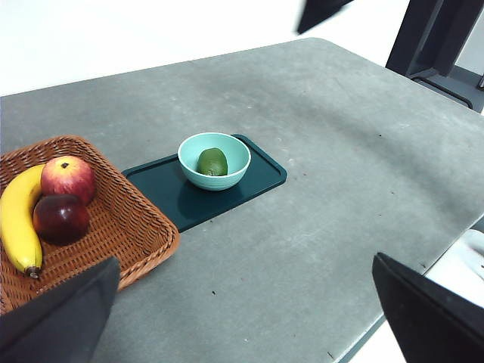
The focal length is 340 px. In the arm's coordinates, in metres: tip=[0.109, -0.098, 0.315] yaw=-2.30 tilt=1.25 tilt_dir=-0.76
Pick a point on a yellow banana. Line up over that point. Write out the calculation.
Yellow banana: at (19, 219)
Going straight down, the gripper lands: below the image
Error right in the image ≈ -0.264 m
Error up in the image ≈ 0.227 m
Image right, in the arm's axes = (cos(yaw), sin(yaw)) = (cos(-2.30), sin(-2.30)) = (-0.666, -0.746)
Image up, in the arm's axes = (-sin(yaw), cos(yaw)) = (0.746, -0.666)
Move = error right × image right + error up × image up = -0.264 × (-0.666, -0.746) + 0.227 × (0.746, -0.666) = (0.345, 0.046) m
New position = tip + move = (0.109, -0.098) + (0.345, 0.046) = (0.454, -0.052) m
Length of the move = √(0.345² + 0.046²) = 0.348 m
Lined up before moving (within 0.02 m)? 0.348 ≥ 0.02, so no
